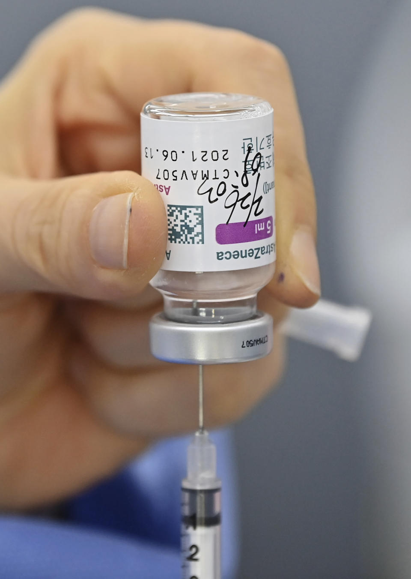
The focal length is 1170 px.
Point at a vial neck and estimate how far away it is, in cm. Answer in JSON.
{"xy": [209, 310], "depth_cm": 20.0}
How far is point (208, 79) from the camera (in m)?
0.251
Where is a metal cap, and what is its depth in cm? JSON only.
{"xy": [211, 340], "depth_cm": 19.1}
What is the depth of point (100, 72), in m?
0.274
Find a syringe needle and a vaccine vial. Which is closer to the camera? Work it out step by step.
Syringe needle: pixel (201, 399), depth ≈ 20.7 cm
Vaccine vial: pixel (211, 202), depth ≈ 18.5 cm
Comparison: 18.5 < 20.7
Closer to the camera: vaccine vial
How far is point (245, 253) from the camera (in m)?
0.187
